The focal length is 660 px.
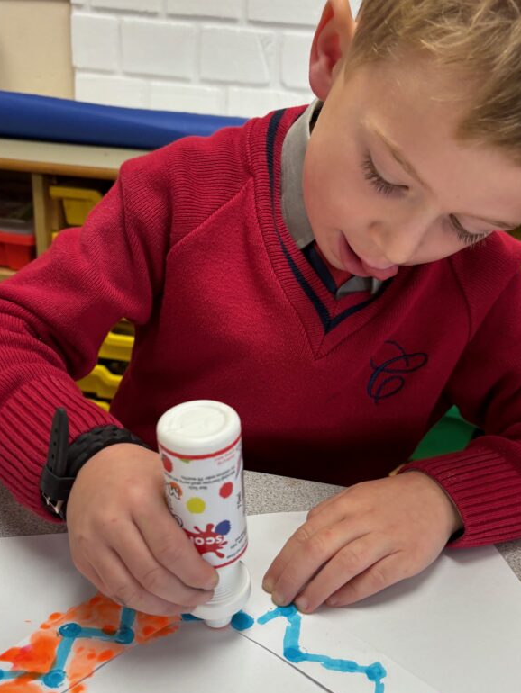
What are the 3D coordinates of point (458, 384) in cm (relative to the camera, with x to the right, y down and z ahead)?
(23, 4, 77)

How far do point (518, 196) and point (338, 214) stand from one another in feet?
0.46

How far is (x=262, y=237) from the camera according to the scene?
0.65 metres

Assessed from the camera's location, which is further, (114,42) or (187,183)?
(114,42)

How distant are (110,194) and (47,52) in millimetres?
1262

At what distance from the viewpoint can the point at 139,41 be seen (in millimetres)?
1635

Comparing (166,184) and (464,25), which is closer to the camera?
(464,25)

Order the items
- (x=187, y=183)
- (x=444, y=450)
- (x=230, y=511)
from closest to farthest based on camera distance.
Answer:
(x=230, y=511) < (x=187, y=183) < (x=444, y=450)

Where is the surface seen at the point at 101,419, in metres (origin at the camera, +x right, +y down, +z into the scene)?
(-0.13, 0.06, 0.53)

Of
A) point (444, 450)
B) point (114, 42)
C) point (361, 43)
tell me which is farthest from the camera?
point (114, 42)

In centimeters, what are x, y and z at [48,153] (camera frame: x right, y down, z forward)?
(-44, -40, 139)

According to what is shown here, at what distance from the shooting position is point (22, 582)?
1.51 ft

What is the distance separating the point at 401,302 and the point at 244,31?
46.6 inches

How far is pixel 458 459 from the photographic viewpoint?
0.59 metres

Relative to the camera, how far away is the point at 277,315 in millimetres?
664

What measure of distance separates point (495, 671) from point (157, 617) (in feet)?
0.74

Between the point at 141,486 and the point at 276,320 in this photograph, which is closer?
the point at 141,486

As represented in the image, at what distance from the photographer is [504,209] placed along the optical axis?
462mm

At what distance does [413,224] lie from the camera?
0.47m

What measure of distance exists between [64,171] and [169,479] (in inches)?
43.0

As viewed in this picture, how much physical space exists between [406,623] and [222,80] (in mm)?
1478

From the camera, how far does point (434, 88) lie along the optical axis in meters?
0.42

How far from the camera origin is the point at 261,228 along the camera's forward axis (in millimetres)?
656
